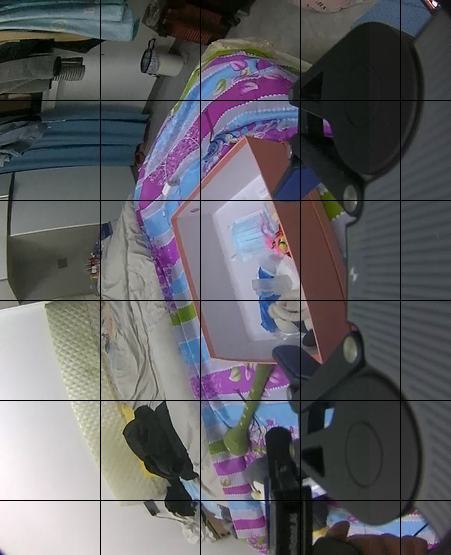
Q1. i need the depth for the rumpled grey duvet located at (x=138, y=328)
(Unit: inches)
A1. 42.9 inches

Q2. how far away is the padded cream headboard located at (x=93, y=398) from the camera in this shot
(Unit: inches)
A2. 66.8 inches

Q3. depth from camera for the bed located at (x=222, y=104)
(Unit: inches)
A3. 19.0 inches

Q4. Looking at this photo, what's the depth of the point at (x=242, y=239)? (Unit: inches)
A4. 20.0 inches

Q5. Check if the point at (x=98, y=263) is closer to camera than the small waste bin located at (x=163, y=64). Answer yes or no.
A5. no

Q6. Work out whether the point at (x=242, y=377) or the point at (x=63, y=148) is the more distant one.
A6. the point at (x=63, y=148)

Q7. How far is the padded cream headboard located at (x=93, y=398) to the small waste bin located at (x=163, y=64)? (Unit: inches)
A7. 103.1 inches

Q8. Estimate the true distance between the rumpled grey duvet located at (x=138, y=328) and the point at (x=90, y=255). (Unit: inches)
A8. 56.6 inches

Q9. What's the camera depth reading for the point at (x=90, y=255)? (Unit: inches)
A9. 86.3 inches

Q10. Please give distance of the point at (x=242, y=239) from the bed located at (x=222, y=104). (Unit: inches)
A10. 12.3 inches

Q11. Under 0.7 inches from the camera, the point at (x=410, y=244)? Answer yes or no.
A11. no

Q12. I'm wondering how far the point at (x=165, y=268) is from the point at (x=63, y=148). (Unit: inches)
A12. 76.0 inches

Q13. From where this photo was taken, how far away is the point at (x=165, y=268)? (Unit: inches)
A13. 33.2 inches

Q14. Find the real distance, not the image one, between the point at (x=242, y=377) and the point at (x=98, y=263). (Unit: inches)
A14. 70.8 inches

